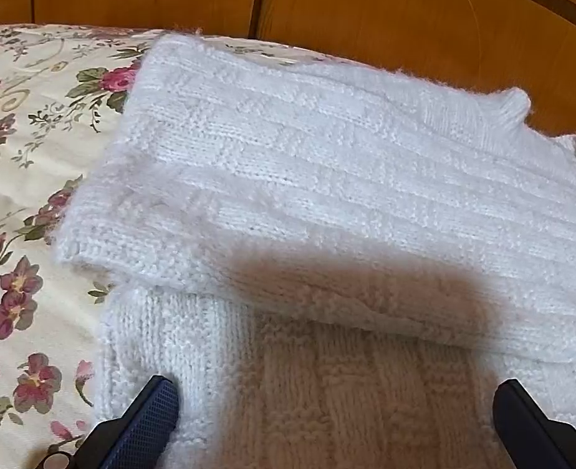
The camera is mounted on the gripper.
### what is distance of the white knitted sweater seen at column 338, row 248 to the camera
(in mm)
127

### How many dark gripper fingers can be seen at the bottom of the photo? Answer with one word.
Two

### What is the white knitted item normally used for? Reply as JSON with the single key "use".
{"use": "wearing to keep warm"}

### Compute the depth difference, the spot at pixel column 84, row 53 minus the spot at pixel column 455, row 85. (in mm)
-94

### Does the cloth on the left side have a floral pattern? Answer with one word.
Yes

